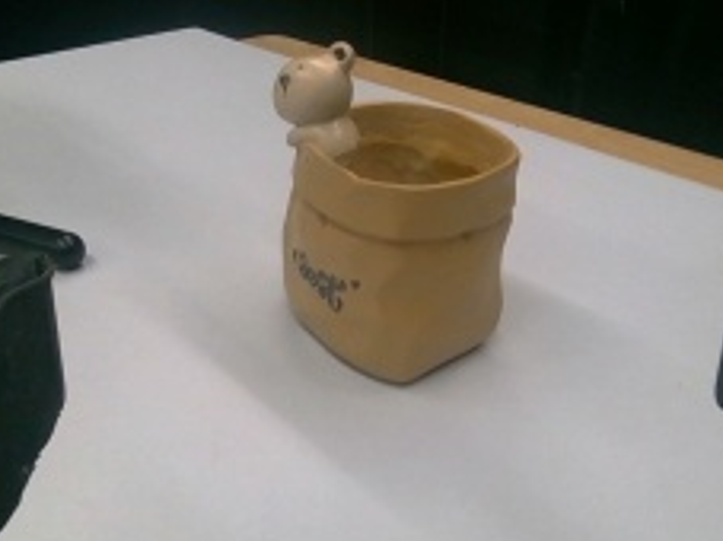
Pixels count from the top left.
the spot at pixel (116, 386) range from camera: 24.0cm
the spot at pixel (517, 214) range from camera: 36.2cm
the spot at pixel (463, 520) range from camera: 20.1cm
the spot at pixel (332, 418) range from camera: 23.2cm
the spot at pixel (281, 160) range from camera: 41.2cm
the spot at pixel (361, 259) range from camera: 22.2cm
